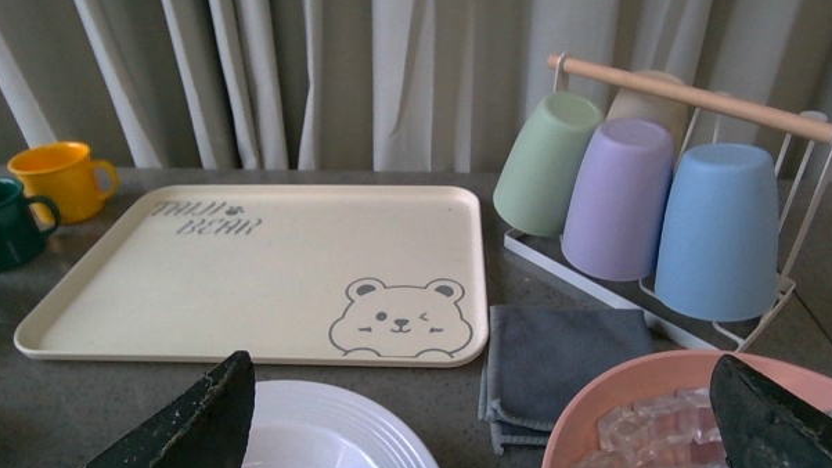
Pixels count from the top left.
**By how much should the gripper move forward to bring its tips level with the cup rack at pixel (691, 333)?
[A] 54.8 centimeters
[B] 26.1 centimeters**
[B] 26.1 centimeters

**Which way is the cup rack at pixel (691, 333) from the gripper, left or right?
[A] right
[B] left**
[A] right

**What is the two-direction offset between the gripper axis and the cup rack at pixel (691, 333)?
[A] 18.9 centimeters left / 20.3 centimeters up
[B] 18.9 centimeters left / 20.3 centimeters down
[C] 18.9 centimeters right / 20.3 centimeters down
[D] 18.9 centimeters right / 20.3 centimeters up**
[C] 18.9 centimeters right / 20.3 centimeters down

